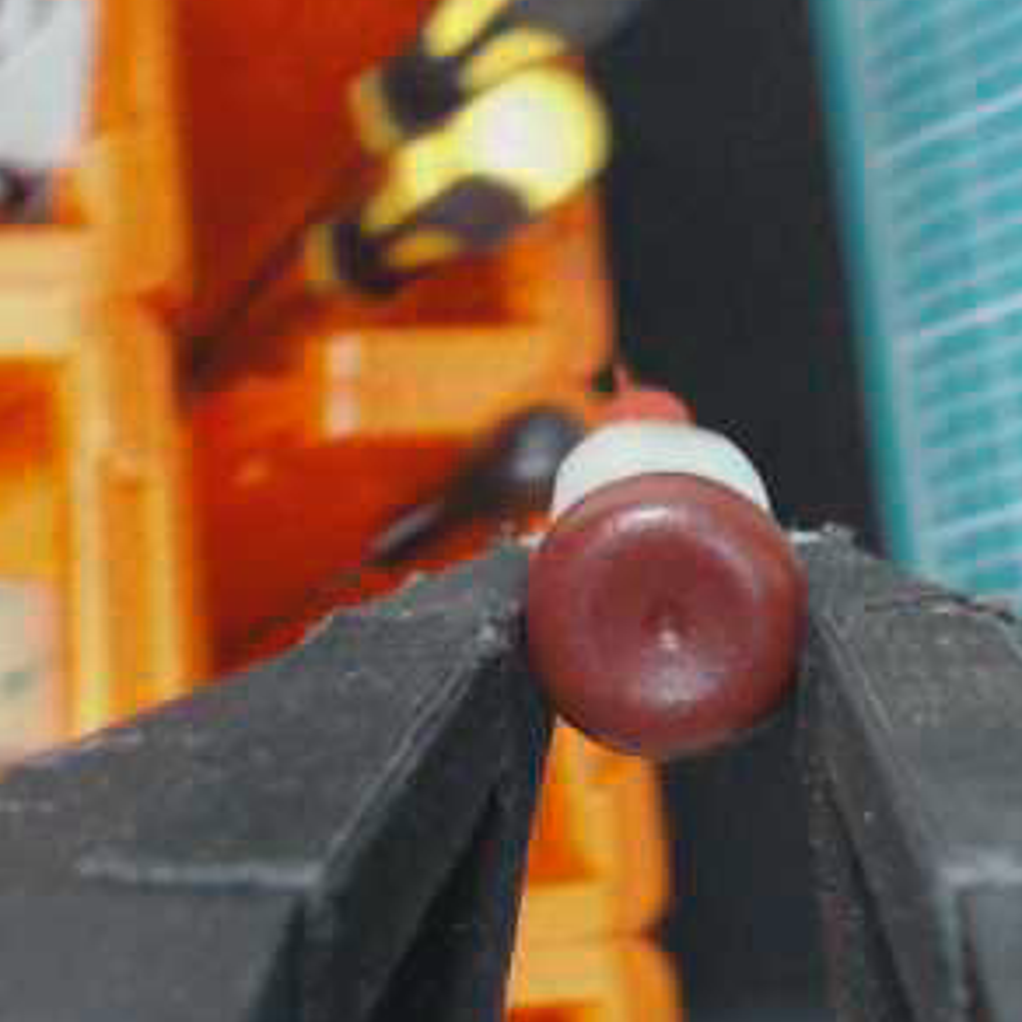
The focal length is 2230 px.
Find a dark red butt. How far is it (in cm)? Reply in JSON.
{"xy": [663, 617], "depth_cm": 13.9}
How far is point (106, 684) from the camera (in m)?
0.34
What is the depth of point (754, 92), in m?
0.61
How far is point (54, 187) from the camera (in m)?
0.37
